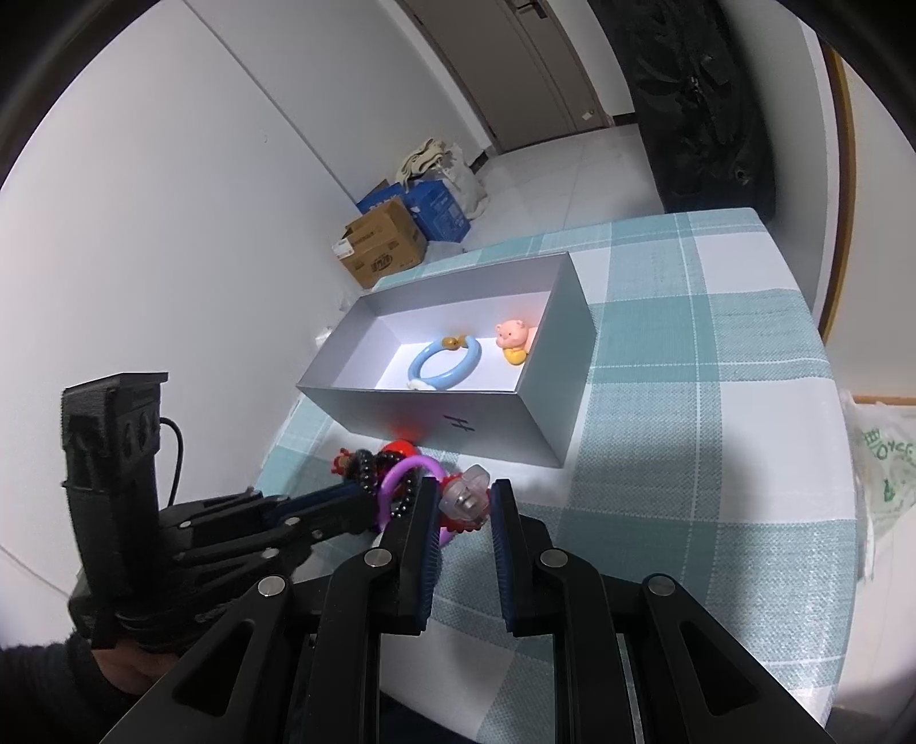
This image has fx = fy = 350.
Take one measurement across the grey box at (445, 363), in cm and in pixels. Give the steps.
Actual size ≈ 11.5 cm
Opposite edges: (430, 446), (464, 269)
Apparent size = √((464 − 430)² + (446 − 269)²) = 180 px
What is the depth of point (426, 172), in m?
1.274
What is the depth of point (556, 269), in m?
0.185
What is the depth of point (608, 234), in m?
0.272
